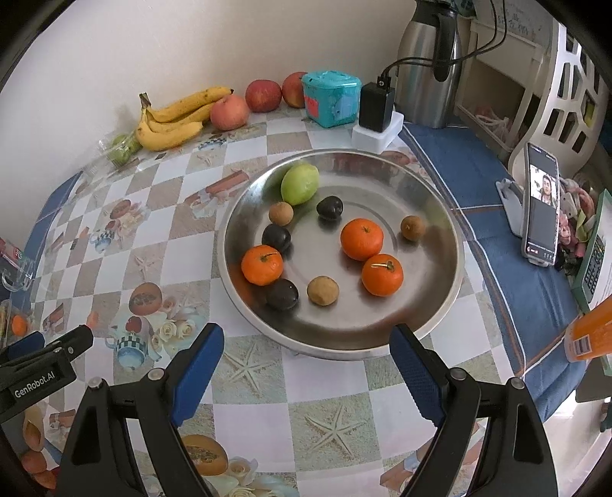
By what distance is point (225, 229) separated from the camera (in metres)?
0.213

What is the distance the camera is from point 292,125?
13.86 inches

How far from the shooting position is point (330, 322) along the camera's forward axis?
195 millimetres

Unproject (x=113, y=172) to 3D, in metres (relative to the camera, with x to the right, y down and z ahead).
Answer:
(-0.432, -0.204, 0.368)

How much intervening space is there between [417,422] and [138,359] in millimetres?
270

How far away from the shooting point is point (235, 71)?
365 mm

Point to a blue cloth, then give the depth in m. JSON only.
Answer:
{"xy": [497, 214], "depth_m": 0.240}

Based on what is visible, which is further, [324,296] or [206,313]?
[206,313]

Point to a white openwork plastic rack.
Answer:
(570, 88)

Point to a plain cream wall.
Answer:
[161,50]

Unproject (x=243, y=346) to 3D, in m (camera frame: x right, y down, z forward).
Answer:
(-0.054, 0.073, 0.190)

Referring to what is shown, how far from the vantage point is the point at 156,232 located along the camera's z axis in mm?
263

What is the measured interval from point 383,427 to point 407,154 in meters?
0.344

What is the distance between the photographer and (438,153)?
11.90 inches

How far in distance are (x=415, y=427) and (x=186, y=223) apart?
326 millimetres

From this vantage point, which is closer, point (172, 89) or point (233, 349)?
point (233, 349)

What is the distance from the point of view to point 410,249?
0.223 m

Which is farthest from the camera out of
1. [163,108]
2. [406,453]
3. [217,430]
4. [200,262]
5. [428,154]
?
[163,108]

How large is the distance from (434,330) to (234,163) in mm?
327

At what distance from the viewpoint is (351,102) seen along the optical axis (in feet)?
1.006
